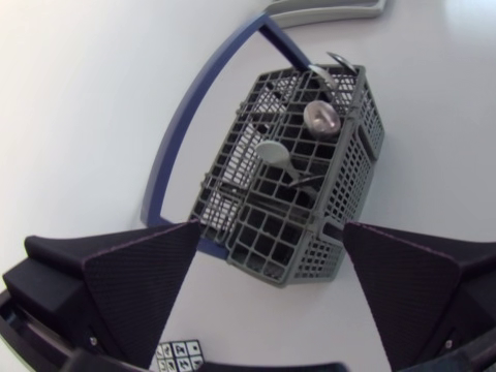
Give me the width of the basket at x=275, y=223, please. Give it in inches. 7.0 in
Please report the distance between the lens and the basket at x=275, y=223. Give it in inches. 7.6 in
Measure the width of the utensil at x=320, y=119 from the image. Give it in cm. 2.9 cm
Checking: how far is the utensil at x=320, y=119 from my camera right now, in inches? 7.4 in
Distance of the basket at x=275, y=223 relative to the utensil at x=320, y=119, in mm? 95 mm
